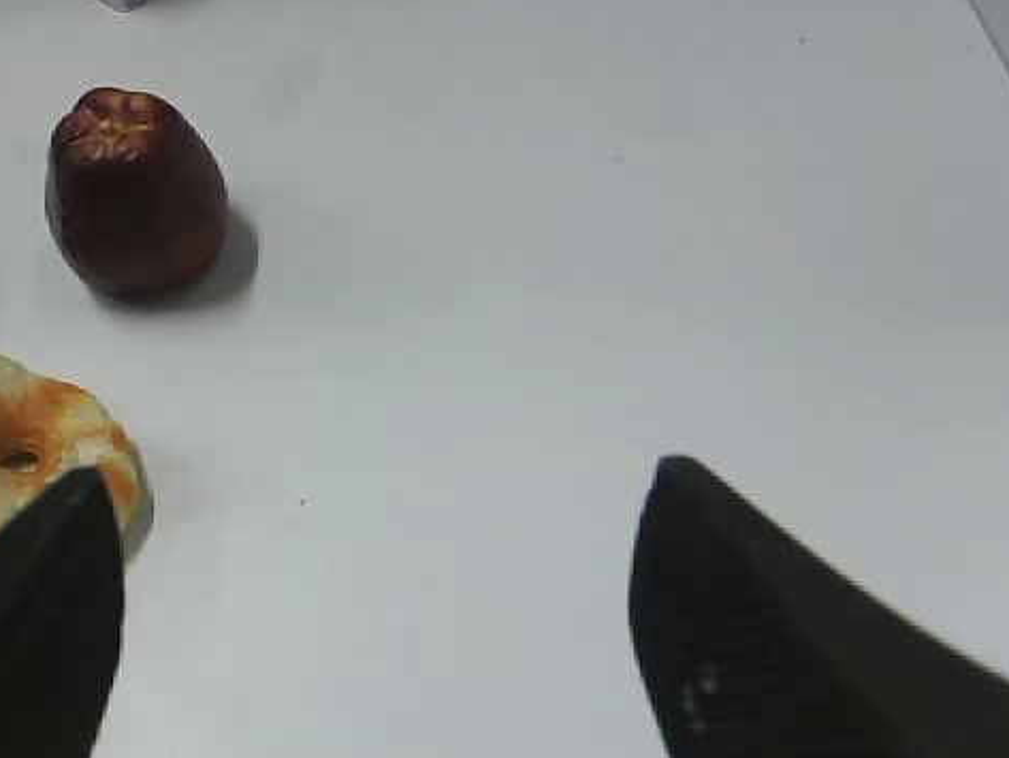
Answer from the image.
How much jaw opening does the apple at [137, 193] require?
1. 0.118 m
2. 0.069 m
2
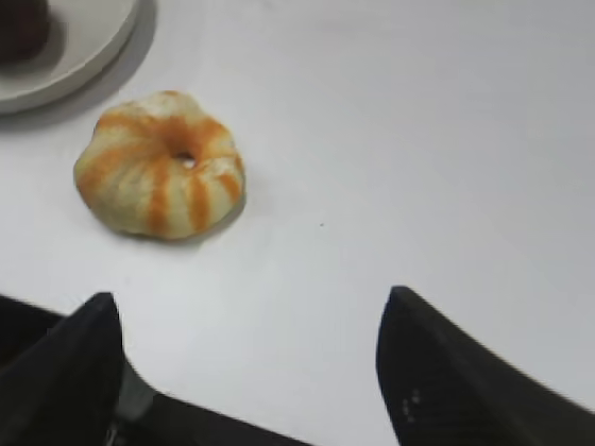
How much jaw opening does the orange-striped pumpkin-like fruit at [162, 164] require?
1. 0.177 m
2. 0.105 m
2
